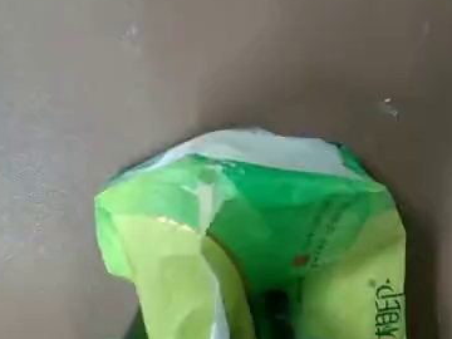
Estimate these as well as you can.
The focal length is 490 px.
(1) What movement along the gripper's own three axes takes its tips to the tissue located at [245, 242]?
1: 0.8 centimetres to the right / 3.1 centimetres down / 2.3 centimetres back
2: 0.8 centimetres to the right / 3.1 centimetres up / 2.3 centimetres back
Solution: 2
